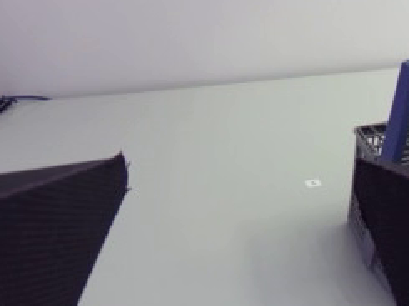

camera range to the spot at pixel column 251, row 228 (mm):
413
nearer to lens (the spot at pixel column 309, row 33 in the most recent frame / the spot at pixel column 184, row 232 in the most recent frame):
spot at pixel column 184, row 232 in the most recent frame
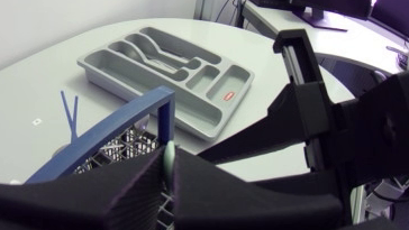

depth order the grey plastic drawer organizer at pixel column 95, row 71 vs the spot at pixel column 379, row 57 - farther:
spot at pixel column 379, row 57
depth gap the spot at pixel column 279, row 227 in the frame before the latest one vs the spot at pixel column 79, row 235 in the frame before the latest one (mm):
324
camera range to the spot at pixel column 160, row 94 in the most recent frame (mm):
244
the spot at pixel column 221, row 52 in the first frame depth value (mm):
766
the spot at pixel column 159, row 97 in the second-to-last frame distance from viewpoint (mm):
755
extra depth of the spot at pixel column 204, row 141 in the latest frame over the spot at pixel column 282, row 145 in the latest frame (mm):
367
